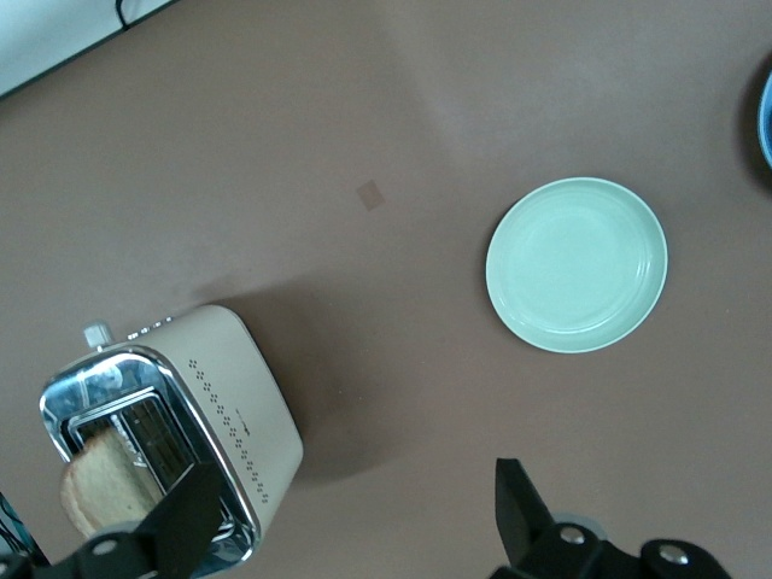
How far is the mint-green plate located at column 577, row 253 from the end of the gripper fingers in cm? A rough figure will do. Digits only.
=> 45
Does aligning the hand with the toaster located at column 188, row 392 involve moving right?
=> no
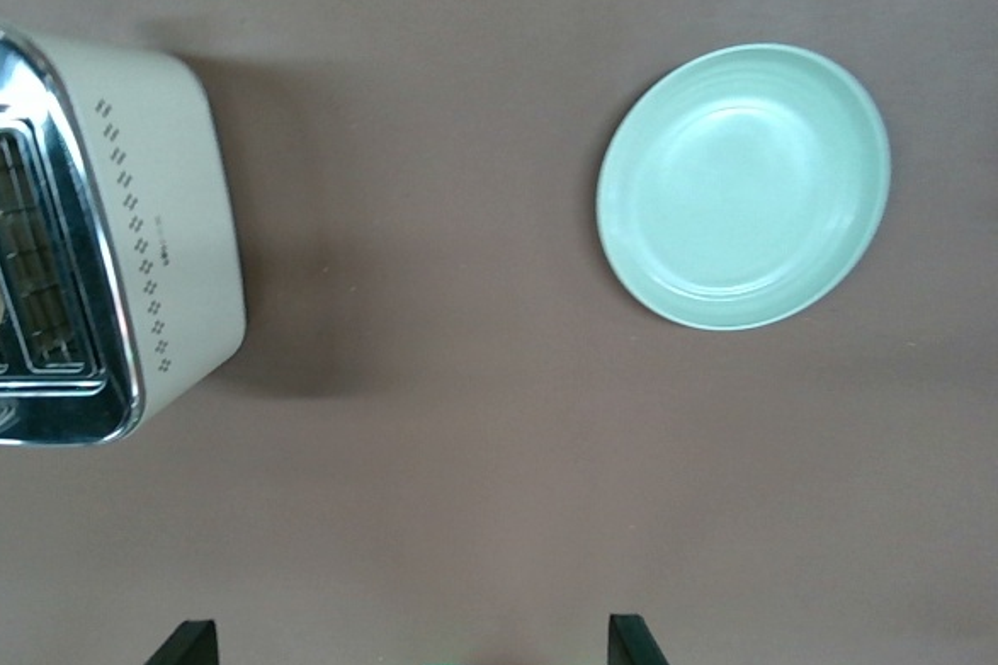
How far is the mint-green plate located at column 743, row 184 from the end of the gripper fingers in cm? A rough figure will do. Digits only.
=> 44
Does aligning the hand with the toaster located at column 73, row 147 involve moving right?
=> no
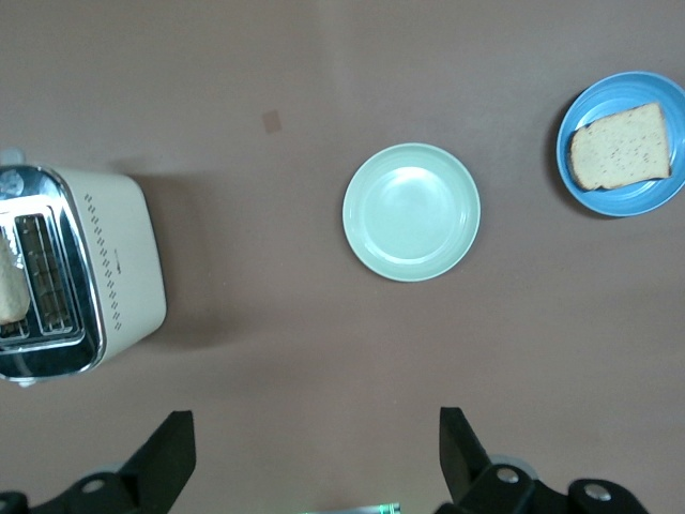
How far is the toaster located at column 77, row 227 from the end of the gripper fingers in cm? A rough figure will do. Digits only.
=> 43
